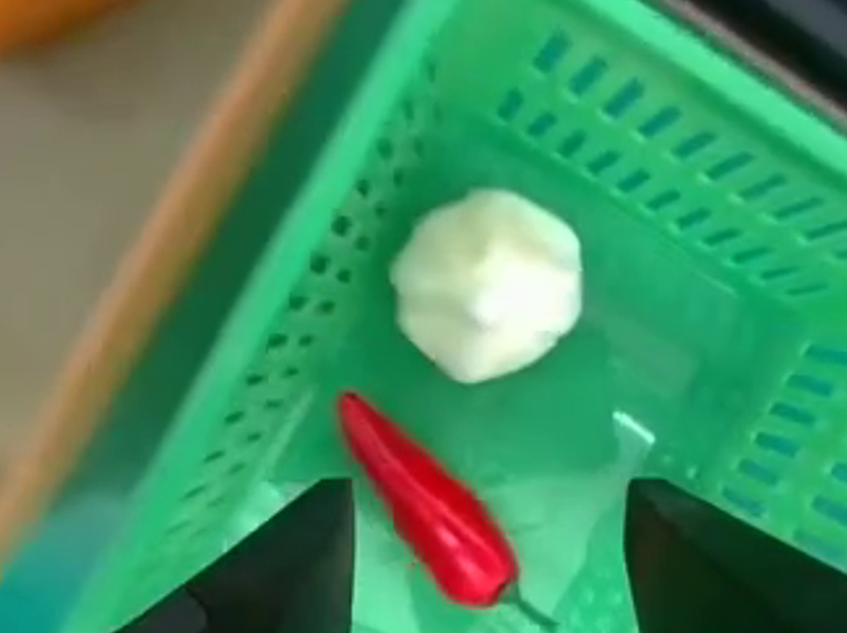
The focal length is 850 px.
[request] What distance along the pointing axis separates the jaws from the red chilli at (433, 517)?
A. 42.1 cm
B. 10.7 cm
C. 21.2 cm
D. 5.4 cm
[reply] D
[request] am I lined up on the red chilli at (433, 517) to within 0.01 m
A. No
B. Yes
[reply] A
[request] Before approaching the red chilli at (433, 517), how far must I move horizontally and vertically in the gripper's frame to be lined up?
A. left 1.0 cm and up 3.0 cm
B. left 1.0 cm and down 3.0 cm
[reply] B
